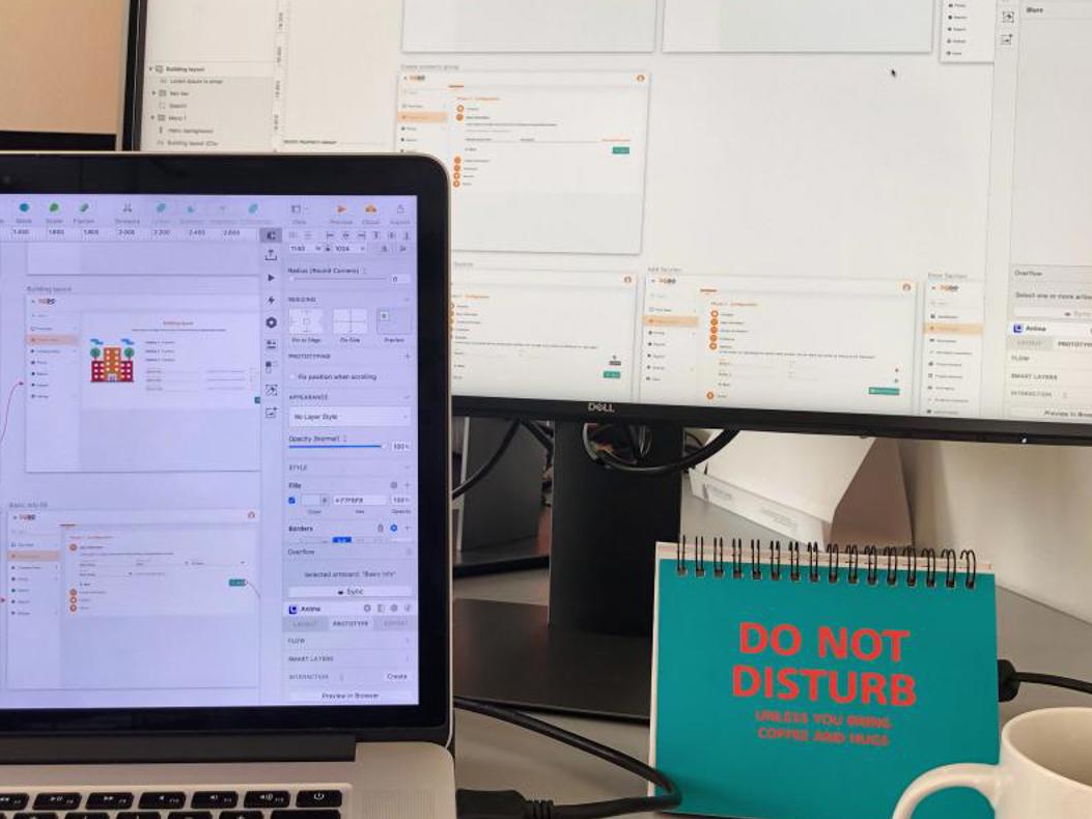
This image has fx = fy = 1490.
the metal spiral binding end-to-end length ... 13.5 cm
the metal spiral binding camera distance ... 66.9 cm
